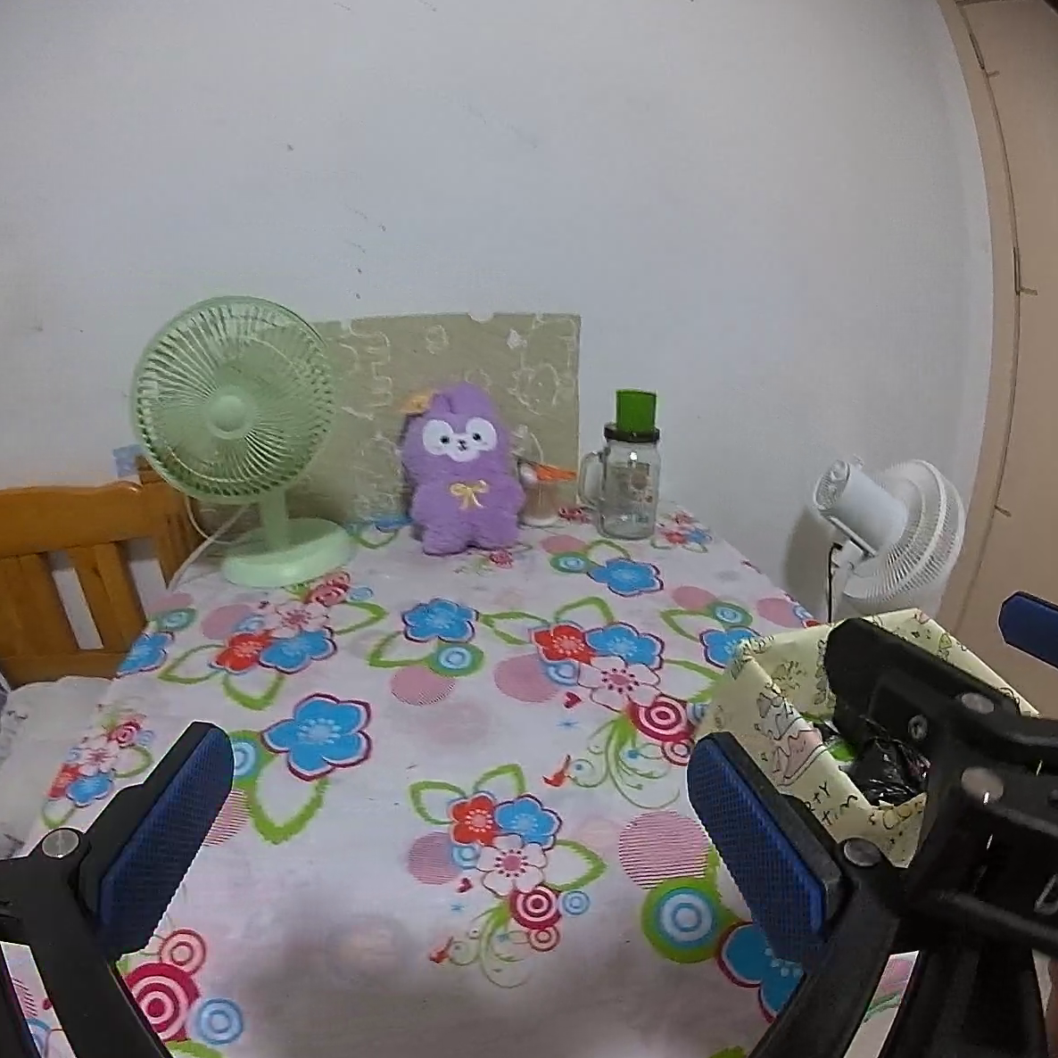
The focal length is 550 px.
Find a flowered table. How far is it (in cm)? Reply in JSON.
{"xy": [434, 688], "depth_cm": 44.0}
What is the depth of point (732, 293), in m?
0.694
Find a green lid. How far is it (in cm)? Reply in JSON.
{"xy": [636, 411], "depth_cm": 62.8}
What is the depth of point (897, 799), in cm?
21.5
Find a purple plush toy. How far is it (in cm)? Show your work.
Position in the image: (458, 475)
Edges: (411, 485), (512, 458)
Span in pixels = sqrt((512 - 411)^2 + (485 - 458)^2) = 105 px
Real span: about 13.2 cm
Depth = focal length * real span / span in pixels = 550 * 13.2 / 105 = 69.1 cm
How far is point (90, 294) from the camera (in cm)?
58.1
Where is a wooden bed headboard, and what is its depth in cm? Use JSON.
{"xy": [4, 572], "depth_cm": 69.3}
